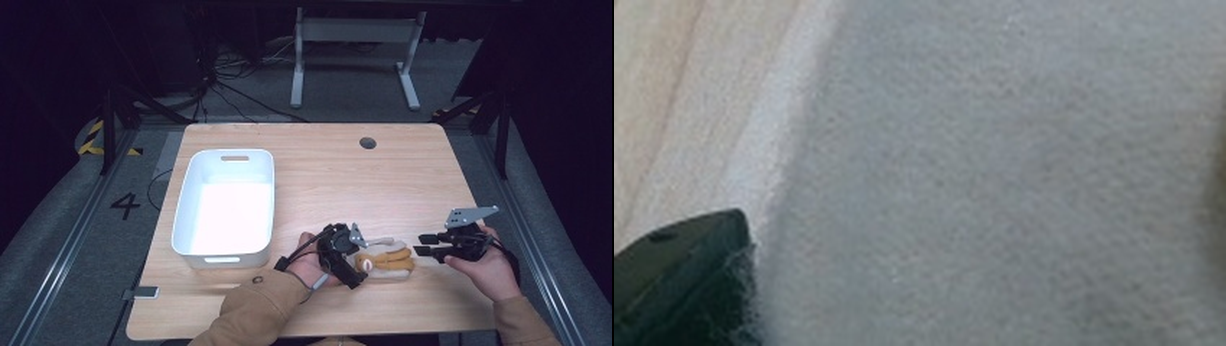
Prompt: depth from camera for the point at <807, 68>
I need it in inches. Just the number.
Response: 4.6

Prompt: The point at <692, 85> vs the point at <705, 283>, which is nearer the lens?
Response: point at <705, 283>

Prompt: Is the point at <618, 167> less than 10in from the camera?
Response: yes

Prompt: Report the depth value at the point at <666, 4>. I need it in inches. Just the number.
Response: 5.0

Prompt: Need depth of the point at <759, 78> from the camera. I need it in inches. Just the number.
Response: 4.7

Prompt: What depth does the camera see the point at <698, 196> at? I need it in inches. Just the number.
Response: 4.4

